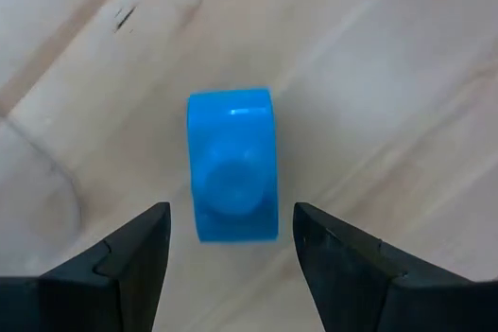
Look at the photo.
The single blue block is roughly 2.8 centimetres across.
Looking through the camera, the single blue block is about 9.5 centimetres away.
The longest side of the single blue block is approximately 5.8 centimetres.
